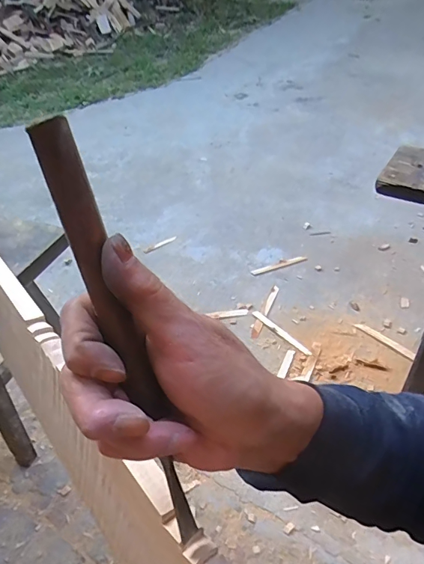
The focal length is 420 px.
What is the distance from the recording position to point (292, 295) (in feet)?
4.289

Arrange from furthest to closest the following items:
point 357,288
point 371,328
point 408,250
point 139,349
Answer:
1. point 408,250
2. point 357,288
3. point 371,328
4. point 139,349

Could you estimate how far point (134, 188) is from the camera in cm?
200.8

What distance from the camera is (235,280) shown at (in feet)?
4.566

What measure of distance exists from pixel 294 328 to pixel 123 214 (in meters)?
0.945

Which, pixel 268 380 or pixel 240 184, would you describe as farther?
pixel 240 184

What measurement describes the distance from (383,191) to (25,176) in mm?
1918

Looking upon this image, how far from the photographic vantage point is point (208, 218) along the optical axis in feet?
5.517

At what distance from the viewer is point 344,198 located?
5.652ft

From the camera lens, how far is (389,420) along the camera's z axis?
30.2 centimetres

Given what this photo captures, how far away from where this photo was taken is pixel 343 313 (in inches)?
49.14

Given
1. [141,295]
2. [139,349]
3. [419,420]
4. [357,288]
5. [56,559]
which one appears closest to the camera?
[141,295]

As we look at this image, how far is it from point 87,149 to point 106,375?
7.685 ft

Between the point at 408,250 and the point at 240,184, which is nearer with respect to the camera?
the point at 408,250

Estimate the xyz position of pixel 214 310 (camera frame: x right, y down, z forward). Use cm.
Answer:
(0.8, 8.8, 132.0)

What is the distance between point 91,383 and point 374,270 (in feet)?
4.366

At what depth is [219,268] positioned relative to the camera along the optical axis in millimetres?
1451

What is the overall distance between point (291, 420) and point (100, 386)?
0.340ft

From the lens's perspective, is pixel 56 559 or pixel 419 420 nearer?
pixel 419 420

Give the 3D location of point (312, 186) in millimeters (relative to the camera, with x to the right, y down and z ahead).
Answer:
(435, -413, 1827)

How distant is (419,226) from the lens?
1.530 meters

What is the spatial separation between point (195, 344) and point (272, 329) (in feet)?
3.368

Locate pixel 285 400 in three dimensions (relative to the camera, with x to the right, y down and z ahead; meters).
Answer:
(0.040, 0.065, 0.230)
